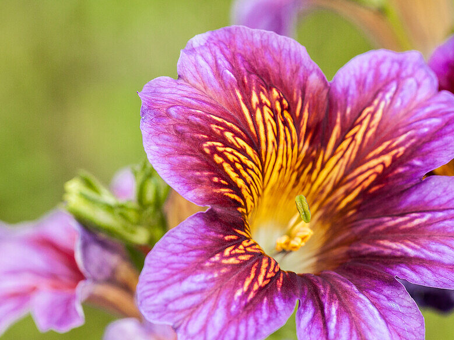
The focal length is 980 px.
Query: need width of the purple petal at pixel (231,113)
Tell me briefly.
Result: About 0.027 m, judging by the image.
